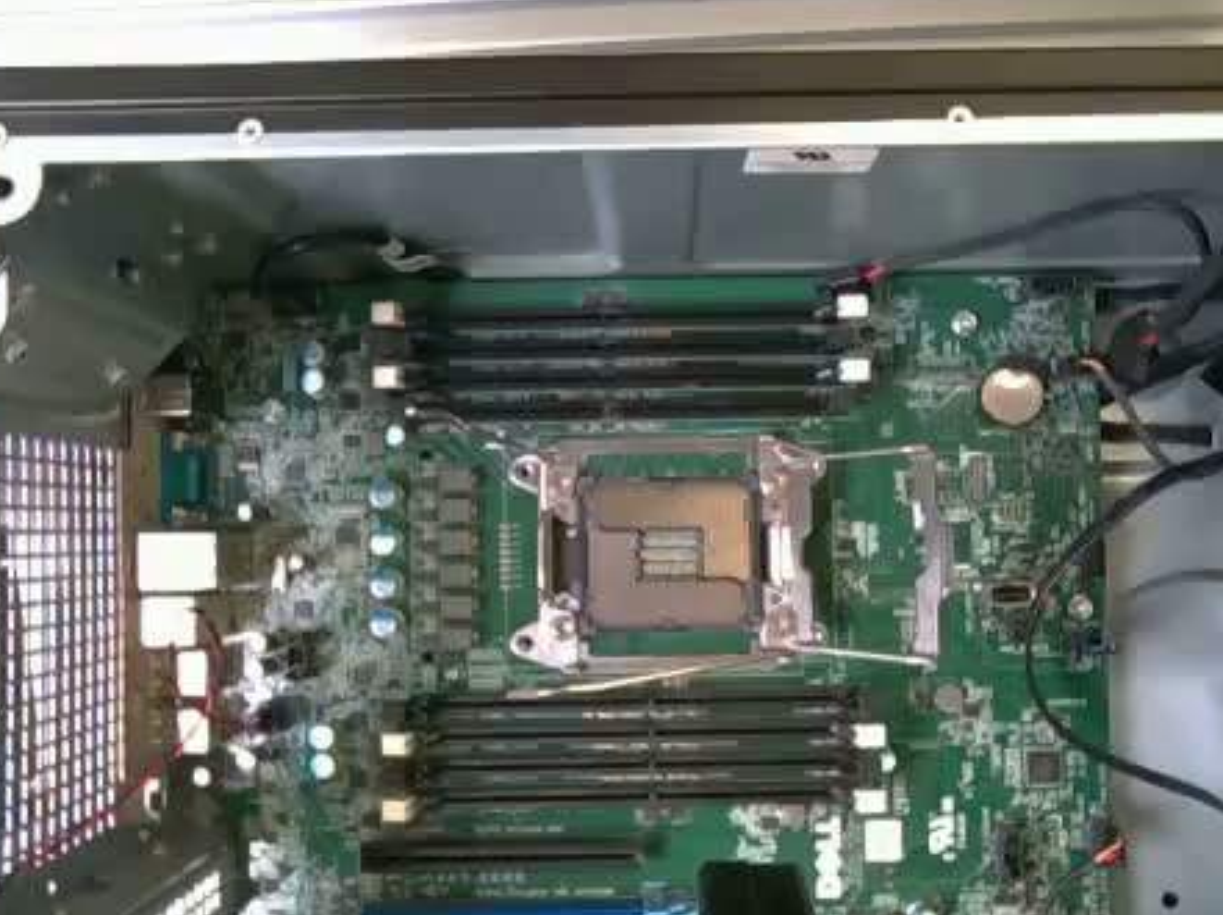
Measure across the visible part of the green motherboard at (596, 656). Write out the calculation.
True size: about 25.8 cm
Endpoints: (237, 691), (1021, 616)
Size in the image = sqrt((1021 - 237)^2 + (691 - 616)^2) = 788 px
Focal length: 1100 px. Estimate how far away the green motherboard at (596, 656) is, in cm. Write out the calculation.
Distance = focal length * true size / size in the image = 1100 * 25.8 / 788 = 36.0 cm
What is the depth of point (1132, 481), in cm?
36.5
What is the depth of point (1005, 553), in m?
0.359
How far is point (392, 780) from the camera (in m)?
0.341
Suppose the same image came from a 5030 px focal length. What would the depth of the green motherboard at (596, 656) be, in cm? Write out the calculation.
Distance = focal length * true size / size in the image = 5030 * 25.8 / 788 = 164.7 cm
